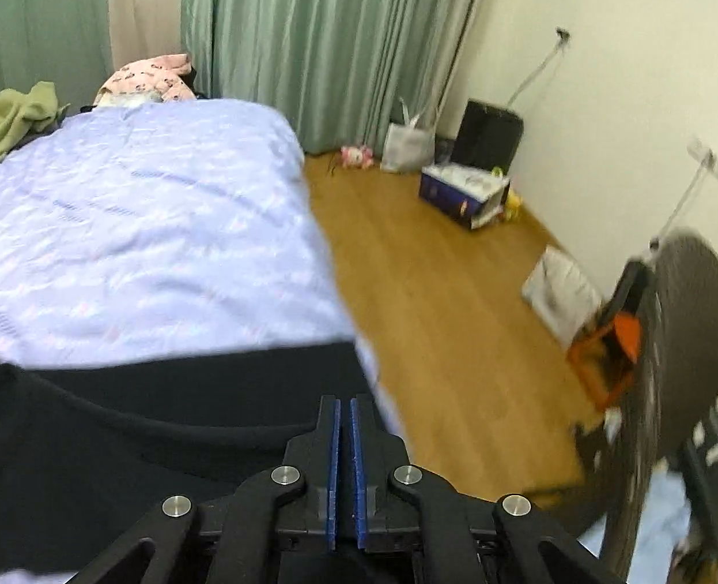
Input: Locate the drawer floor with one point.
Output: I don't see any drawer floor in this image.
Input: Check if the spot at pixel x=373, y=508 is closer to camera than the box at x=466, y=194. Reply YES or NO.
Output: YES
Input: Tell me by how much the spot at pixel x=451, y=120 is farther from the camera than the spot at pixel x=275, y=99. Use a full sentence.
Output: The depth gap between the spot at pixel x=275, y=99 and the farther spot at pixel x=451, y=120 is 0.42 m.
